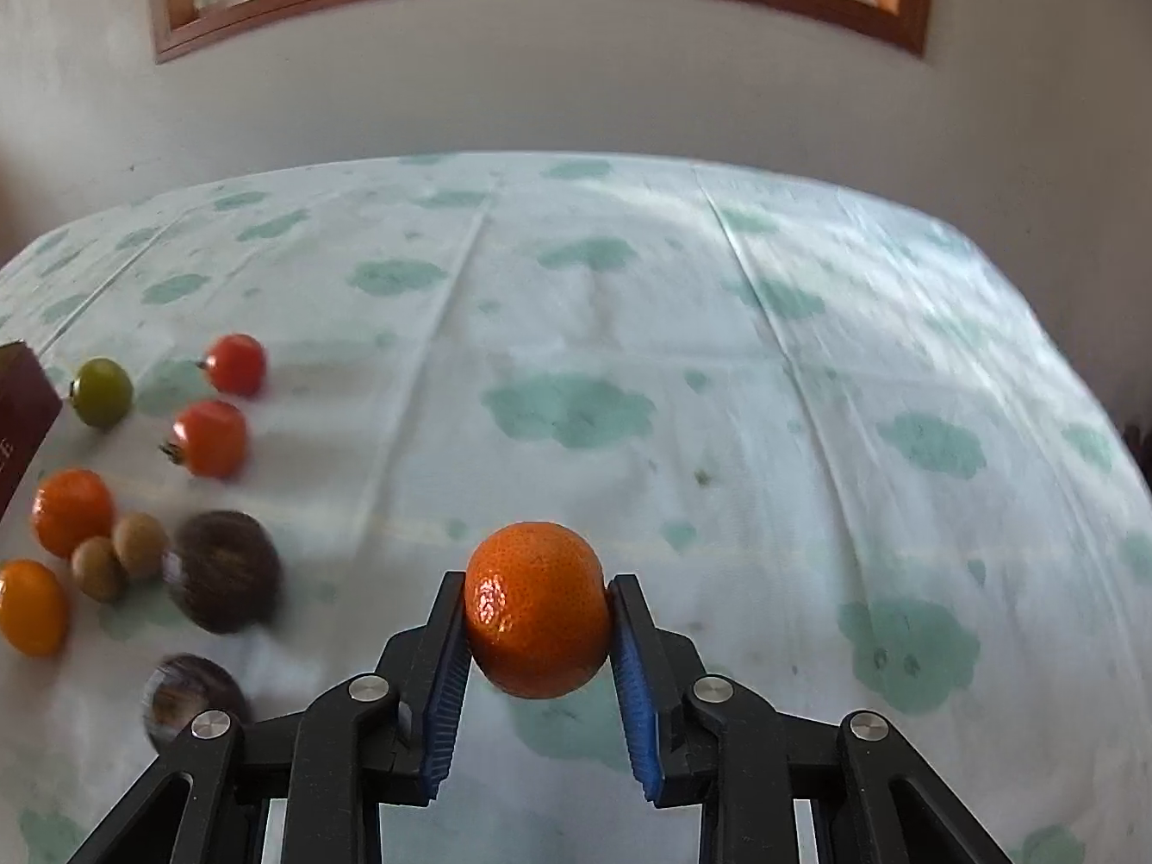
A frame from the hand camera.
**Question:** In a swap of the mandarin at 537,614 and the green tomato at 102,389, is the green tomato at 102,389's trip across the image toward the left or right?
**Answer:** right

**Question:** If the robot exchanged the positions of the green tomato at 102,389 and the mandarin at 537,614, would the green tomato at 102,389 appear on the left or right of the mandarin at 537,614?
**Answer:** right

